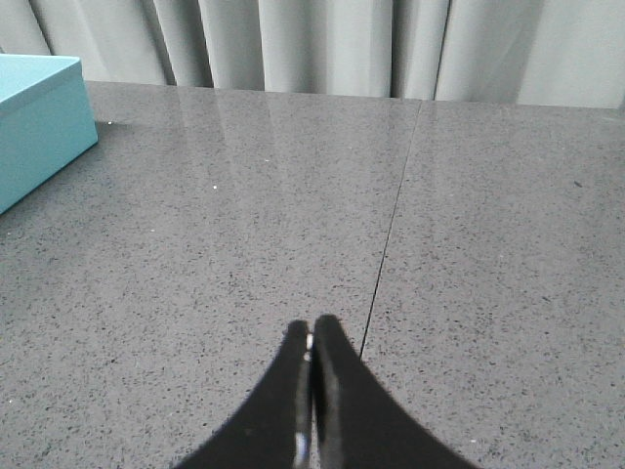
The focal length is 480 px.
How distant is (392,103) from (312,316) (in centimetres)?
39.7

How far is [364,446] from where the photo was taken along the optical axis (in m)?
0.065

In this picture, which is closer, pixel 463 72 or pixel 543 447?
pixel 543 447

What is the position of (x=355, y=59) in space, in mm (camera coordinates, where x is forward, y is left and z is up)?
(652, -63, 222)

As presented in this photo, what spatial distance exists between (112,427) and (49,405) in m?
0.049

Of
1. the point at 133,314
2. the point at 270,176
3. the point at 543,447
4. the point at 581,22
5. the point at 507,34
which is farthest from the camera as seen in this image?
the point at 507,34

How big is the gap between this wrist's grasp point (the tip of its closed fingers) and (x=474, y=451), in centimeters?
20.2

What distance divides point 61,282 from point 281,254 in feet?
0.603

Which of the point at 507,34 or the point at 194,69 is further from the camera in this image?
the point at 194,69

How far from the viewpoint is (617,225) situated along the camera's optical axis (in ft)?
1.393

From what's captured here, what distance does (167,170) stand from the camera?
1.781ft

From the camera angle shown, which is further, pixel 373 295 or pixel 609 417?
pixel 373 295

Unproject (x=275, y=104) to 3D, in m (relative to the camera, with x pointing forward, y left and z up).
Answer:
(0.676, 0.047, 0.167)

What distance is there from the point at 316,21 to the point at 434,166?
0.937 ft

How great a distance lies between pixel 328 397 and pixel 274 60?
2.184 ft

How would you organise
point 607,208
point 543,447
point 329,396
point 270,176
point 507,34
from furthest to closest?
point 507,34, point 270,176, point 607,208, point 543,447, point 329,396

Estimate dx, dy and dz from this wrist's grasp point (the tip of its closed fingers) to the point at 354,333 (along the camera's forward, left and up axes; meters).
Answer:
(0.226, -0.029, -0.047)

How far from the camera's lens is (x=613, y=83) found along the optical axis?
1.968 ft

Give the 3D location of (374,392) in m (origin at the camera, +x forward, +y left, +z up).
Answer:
(0.080, -0.011, -0.028)

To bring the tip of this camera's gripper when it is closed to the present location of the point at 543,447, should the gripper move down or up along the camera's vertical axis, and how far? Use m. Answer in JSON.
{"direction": "down", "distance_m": 0.094}

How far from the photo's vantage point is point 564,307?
0.352 m

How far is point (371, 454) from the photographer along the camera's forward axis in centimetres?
6.3

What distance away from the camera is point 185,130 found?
24.49 inches

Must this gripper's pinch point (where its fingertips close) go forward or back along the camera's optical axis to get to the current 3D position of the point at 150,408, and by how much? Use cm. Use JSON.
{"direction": "forward", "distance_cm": 18.7}

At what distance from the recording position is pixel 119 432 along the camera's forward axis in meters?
0.292

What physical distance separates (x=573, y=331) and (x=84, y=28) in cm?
76.9

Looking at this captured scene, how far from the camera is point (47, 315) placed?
37.3cm
